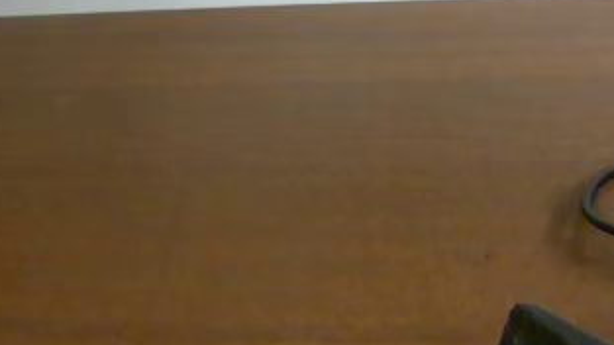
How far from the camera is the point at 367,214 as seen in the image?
0.378 metres

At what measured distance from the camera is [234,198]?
0.388 meters

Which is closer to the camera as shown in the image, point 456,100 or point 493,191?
point 493,191

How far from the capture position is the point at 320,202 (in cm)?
38.7

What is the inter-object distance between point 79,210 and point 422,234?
7.92 inches

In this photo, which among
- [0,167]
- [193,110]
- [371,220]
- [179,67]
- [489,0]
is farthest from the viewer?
[489,0]

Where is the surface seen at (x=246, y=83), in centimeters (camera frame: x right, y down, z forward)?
(-4.9, -7.1, 50.0)

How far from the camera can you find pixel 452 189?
39.8 cm

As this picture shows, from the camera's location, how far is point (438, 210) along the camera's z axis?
38.1cm

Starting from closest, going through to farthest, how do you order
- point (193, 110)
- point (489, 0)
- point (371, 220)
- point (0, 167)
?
point (371, 220) → point (0, 167) → point (193, 110) → point (489, 0)

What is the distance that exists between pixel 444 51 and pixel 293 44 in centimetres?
12.5

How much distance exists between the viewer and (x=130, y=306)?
322mm

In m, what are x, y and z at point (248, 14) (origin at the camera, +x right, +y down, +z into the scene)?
(-0.057, -0.153, 0.605)

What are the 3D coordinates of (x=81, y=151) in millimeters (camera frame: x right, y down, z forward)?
(-157, -14, 428)

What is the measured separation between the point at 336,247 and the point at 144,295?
10.6 centimetres

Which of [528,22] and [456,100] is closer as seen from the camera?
[456,100]

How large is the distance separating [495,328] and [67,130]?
0.310 meters

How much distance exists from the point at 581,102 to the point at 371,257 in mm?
219

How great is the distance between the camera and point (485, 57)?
1.733 ft

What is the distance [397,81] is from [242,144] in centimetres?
13.9

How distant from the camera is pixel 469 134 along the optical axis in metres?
0.443

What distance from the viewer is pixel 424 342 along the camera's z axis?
1.016 feet
